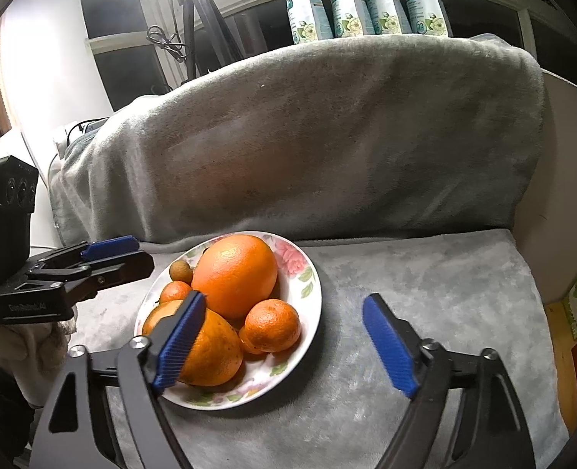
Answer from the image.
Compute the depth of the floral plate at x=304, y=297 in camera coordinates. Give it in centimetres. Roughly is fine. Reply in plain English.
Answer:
Measured from the camera, the floral plate at x=304, y=297 is 18 centimetres away.
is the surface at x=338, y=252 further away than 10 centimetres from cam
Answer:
Yes.
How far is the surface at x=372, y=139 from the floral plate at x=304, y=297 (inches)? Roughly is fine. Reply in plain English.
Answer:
distance from the surface at x=372, y=139 to the floral plate at x=304, y=297 is roughly 5 inches
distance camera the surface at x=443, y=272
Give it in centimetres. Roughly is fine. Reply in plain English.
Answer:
In camera coordinates, the surface at x=443, y=272 has a depth of 18 centimetres.
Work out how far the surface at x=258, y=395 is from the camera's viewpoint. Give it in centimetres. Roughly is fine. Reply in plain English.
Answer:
Relative to the camera, the surface at x=258, y=395 sits at a depth of 12 centimetres.
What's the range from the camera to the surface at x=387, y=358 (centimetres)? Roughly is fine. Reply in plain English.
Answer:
The distance between the lens and the surface at x=387, y=358 is 8 centimetres.
